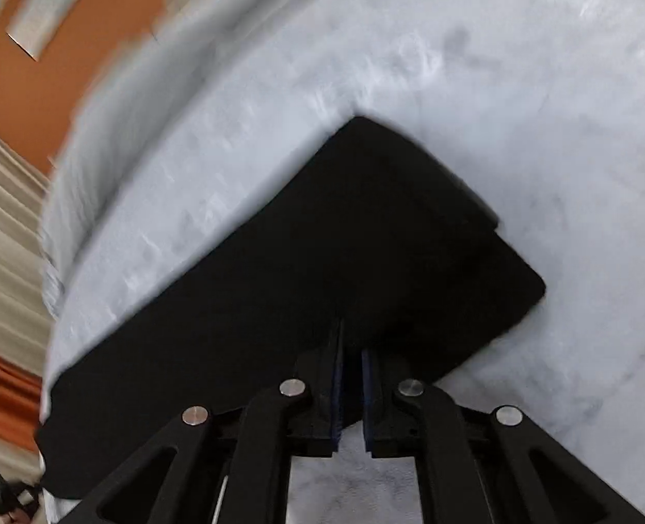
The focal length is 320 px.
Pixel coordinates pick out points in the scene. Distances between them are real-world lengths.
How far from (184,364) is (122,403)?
4.28 inches

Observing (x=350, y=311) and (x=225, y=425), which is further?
(x=350, y=311)

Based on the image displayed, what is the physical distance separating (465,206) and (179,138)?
0.63m

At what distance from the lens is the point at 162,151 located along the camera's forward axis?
636mm

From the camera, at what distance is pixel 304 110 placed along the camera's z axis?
0.25m

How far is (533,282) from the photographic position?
8.7cm

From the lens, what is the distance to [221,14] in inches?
27.03

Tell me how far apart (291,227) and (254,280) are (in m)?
0.04

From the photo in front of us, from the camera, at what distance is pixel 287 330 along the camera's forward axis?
0.14 m

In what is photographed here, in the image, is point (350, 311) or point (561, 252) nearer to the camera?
point (561, 252)

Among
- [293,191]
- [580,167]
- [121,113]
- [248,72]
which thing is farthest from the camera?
[121,113]

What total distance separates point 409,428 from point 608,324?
6.8 centimetres

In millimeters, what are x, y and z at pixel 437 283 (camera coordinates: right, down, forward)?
(41, 8, 108)

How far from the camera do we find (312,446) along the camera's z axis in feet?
0.22

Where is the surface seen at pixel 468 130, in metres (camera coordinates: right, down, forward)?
(0.070, -0.064, 0.133)

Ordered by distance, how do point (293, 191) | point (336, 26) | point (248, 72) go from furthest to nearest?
point (248, 72)
point (336, 26)
point (293, 191)

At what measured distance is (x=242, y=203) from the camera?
0.24 metres

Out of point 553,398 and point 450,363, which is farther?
point 450,363

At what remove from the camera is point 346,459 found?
3.99 inches

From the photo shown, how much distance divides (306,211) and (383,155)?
0.171 feet

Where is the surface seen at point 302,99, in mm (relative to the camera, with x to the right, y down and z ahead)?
(-22, -151, 270)

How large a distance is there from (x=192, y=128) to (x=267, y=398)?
1.977 ft

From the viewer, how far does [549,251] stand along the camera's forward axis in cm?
8.8
